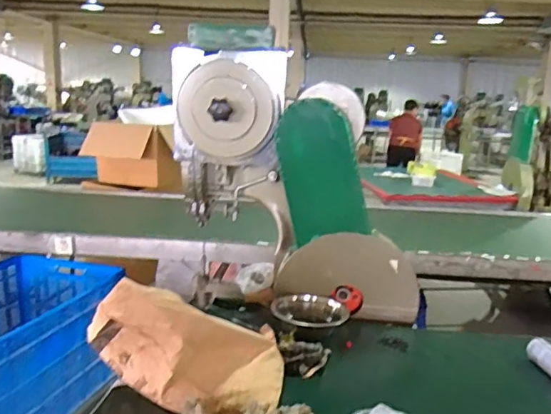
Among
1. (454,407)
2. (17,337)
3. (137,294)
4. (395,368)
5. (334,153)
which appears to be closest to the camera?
(137,294)

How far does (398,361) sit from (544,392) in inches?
13.39

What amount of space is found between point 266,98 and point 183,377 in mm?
810

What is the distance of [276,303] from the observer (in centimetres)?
149.5

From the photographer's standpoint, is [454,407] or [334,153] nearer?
[454,407]

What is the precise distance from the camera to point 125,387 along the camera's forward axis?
1.125 metres

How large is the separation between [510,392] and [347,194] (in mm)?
648

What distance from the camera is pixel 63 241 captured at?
265.1 centimetres

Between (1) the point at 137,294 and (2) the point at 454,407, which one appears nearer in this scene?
(1) the point at 137,294

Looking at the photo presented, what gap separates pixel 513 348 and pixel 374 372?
0.416m

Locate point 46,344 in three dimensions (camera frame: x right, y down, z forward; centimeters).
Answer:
(-96.0, 57.5, 222.0)

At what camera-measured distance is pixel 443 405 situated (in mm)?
1164

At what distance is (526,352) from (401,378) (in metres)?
0.362

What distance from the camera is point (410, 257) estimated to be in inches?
95.42

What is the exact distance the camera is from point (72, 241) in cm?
269.1

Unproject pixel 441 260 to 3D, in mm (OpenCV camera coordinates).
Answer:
(791, 252, 2480)

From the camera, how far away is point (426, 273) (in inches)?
97.78

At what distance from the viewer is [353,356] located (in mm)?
1339

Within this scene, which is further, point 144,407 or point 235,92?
point 235,92

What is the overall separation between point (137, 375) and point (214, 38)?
972 millimetres

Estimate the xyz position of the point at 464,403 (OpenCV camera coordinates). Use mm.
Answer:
(426, 442, 1175)

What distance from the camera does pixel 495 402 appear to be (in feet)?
3.878

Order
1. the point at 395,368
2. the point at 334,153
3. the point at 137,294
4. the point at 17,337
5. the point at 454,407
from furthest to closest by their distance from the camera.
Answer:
the point at 17,337
the point at 334,153
the point at 395,368
the point at 454,407
the point at 137,294
